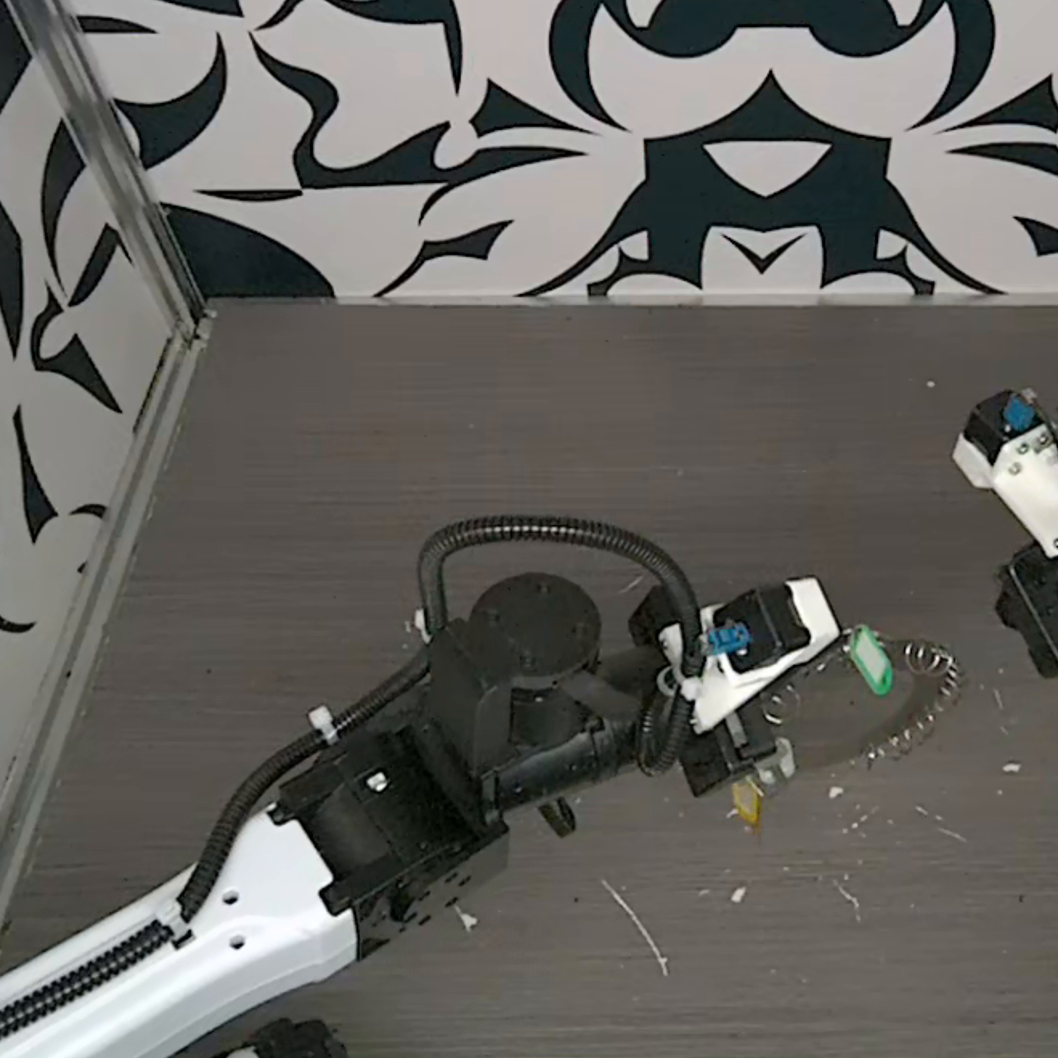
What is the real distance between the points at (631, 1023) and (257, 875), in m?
0.404
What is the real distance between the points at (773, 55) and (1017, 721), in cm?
59.5
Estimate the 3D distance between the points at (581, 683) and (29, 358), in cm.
73.8
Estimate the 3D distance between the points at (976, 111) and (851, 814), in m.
0.626
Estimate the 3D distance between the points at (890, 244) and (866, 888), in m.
0.630
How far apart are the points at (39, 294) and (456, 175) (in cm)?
37.2
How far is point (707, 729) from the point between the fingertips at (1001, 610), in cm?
23.7
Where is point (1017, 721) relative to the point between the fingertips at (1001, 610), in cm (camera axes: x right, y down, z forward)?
6.2, 11.8, 20.7
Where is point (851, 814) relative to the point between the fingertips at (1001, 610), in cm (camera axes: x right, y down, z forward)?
-7.3, 17.6, 16.1
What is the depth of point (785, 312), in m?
1.252
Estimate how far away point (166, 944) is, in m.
0.467
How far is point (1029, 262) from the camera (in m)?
1.242
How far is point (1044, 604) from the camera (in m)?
0.639
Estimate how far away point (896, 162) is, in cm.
115.0
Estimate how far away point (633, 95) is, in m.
1.088
